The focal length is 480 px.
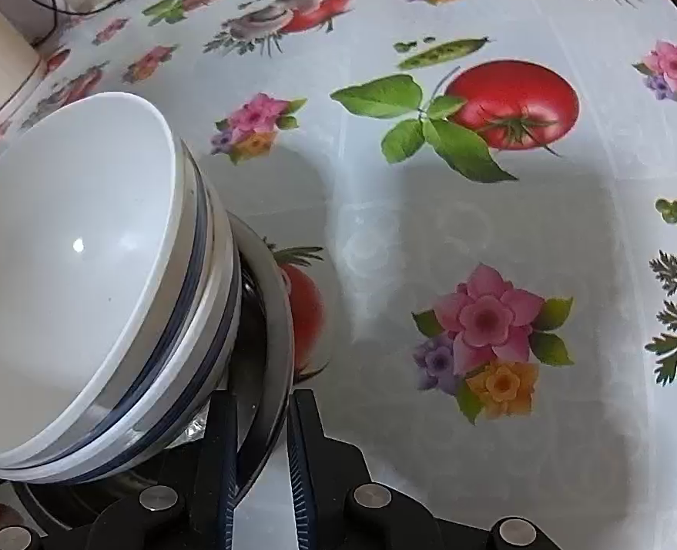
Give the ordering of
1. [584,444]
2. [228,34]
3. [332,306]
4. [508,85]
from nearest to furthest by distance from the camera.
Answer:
[584,444], [332,306], [508,85], [228,34]

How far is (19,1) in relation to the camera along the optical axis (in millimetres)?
487

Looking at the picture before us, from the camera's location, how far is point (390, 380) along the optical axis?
165 millimetres

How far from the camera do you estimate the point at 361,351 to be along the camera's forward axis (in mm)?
174

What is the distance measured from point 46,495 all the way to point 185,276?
9.5 cm

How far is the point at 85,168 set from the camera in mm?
135

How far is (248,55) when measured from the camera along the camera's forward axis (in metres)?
0.303

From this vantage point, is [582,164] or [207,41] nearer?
[582,164]

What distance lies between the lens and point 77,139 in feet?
0.428

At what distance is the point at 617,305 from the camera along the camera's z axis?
0.492 ft

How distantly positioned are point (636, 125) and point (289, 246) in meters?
0.174

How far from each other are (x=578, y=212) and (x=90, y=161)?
0.180m

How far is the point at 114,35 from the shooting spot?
17.18 inches

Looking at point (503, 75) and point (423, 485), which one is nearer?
point (423, 485)

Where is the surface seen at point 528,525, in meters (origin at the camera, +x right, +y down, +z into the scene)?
(0.035, 0.043, 0.071)

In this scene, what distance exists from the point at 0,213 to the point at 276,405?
11.5cm

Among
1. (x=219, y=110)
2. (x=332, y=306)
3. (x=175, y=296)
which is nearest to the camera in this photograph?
(x=175, y=296)

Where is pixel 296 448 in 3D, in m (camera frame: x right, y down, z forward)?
(-0.008, 0.036, 0.094)

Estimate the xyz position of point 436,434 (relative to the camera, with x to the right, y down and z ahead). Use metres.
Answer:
(0.034, 0.052, 0.150)

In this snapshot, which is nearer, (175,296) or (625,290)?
(175,296)

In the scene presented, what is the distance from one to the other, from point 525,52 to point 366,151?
0.109 m

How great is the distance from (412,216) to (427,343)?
0.056 m

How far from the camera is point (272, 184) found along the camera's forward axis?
230 mm
